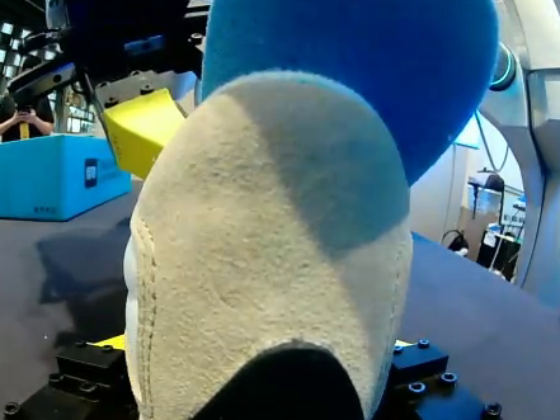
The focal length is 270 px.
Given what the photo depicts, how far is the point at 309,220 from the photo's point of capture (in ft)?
0.152

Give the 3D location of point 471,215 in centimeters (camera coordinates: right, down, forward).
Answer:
(205.0, 1.4, 232.9)

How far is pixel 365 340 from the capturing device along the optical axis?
1.88 inches

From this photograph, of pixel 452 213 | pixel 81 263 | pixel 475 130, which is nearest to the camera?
pixel 81 263

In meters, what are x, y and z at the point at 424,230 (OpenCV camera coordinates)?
(1.467, 0.180, 2.428)

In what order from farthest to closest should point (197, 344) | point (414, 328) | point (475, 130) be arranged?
1. point (475, 130)
2. point (414, 328)
3. point (197, 344)

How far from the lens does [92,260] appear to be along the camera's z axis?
220 millimetres

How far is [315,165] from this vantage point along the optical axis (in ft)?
0.152

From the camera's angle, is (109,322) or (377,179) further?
(109,322)

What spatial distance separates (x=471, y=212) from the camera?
7.658ft

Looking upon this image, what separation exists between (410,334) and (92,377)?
19.3cm

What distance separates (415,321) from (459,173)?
2903mm

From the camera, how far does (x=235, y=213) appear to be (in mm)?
45

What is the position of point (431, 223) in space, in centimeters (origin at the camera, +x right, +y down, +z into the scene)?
(153.4, 11.6, 241.0)

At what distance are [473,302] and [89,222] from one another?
0.519m

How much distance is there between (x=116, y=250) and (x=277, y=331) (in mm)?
280

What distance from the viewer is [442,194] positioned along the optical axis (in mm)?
2346

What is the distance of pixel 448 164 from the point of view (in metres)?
2.282

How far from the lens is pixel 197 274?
0.144ft

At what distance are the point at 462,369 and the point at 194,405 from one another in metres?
0.172

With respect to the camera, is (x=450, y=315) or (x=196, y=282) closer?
(x=196, y=282)

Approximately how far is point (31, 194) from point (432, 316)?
0.564 m

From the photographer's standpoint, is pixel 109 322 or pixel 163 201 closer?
pixel 163 201
